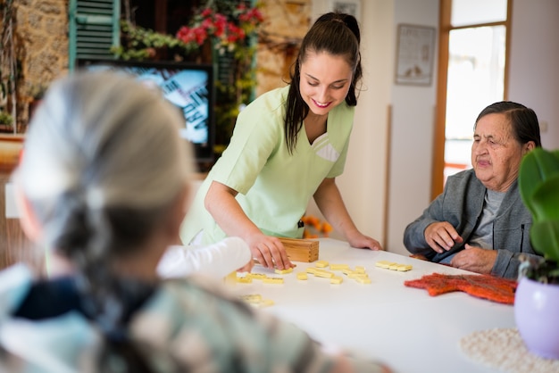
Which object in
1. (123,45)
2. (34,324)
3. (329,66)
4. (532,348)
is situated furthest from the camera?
(123,45)

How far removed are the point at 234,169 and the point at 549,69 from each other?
4.95 meters

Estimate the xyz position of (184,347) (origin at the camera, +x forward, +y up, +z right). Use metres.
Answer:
(0.69, -0.17, -0.10)

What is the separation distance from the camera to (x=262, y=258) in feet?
5.82

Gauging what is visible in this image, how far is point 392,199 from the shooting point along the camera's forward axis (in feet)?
18.4

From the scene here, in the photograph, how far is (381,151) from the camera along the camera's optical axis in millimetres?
5574

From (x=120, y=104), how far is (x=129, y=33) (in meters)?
4.52

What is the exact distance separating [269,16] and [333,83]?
3.52 metres

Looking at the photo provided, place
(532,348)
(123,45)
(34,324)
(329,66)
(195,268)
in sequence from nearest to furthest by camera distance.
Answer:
1. (34,324)
2. (532,348)
3. (195,268)
4. (329,66)
5. (123,45)

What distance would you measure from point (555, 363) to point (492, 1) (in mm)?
6238

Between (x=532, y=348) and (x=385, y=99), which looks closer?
(x=532, y=348)

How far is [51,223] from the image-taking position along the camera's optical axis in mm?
674

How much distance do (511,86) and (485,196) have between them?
3.89m

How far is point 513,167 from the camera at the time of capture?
2215mm

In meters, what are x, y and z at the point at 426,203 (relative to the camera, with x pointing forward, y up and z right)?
(5.80, -0.15, 1.34)

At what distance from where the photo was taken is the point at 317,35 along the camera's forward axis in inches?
80.0

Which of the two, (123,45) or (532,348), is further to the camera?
(123,45)

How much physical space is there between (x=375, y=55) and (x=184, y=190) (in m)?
5.10

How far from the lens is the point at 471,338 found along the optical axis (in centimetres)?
121

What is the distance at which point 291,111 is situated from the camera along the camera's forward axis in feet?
6.84

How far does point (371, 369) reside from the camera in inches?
35.4

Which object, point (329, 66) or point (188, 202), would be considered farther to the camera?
point (329, 66)

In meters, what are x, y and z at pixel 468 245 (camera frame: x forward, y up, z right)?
(2.10, -0.20, 0.62)
